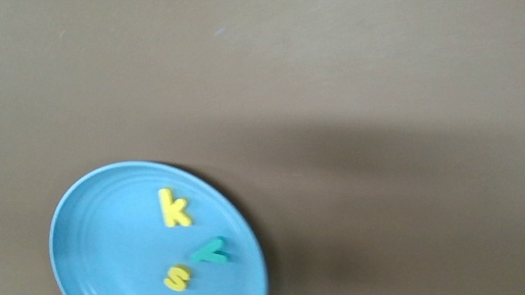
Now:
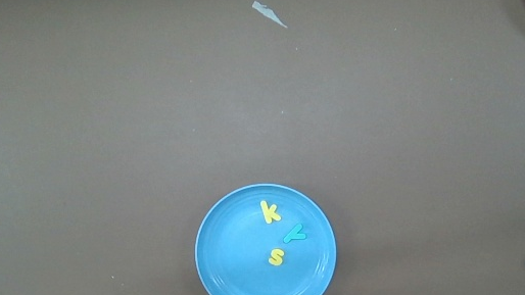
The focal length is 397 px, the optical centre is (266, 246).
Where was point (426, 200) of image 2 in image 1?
[451, 245]
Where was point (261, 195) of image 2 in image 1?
[163, 178]
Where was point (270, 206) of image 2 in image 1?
[175, 200]
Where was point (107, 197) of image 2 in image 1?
out of view
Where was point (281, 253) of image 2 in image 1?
[184, 276]
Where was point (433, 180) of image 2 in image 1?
[476, 213]
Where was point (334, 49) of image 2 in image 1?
out of view
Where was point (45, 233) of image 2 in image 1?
out of view
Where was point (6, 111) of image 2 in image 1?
out of view
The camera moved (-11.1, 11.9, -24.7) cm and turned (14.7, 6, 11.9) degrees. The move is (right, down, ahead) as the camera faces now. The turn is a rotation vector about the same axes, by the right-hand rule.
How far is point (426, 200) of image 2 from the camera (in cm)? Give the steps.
In image 1: (451, 245)
Lens distortion: small
Corrected for the turn = (451, 245) rotated by (-14.7, -6, -11.9) degrees = (412, 312)
Disparity in y = 312 − 200 = 112 px
Pixels from centre = 312 − 246 = 66 px
Depth = (focal length × move down − pixels from centre × move ahead) ÷ disparity = (397 × 11.9 − 66 × (-24.7)) ÷ 112 = (4724.3 − (-1630.2)) ÷ 112 = 6354.5 ÷ 112 = 56.7 cm
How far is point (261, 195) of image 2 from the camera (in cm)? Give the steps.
In image 1: (163, 178)
Lens distortion: small
Corrected for the turn = (163, 178) rotated by (-14.7, -6, -11.9) degrees = (116, 307)
Disparity in x = 116 − 261 = -145 px
Pixels from centre = 116 − 266 = -150 px
Depth = (focal length × move right − pixels from centre × move ahead) ÷ disparity = (397 × (-11.1) − (-150) × (-24.7)) ÷ (-145) = (-4406.7 − 3705) ÷ (-145) = -8111.7 ÷ (-145) = 55.9 cm
